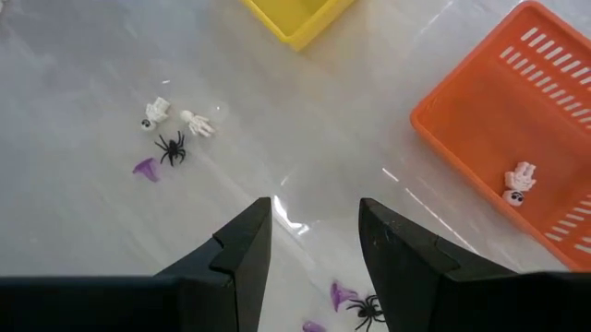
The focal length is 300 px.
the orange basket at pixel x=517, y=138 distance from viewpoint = 0.244 m
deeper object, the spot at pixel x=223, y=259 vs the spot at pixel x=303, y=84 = the spot at pixel x=303, y=84
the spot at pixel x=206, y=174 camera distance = 0.286 m
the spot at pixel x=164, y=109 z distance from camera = 0.291 m
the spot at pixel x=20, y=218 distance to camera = 0.316 m
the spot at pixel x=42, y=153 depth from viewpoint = 0.316 m
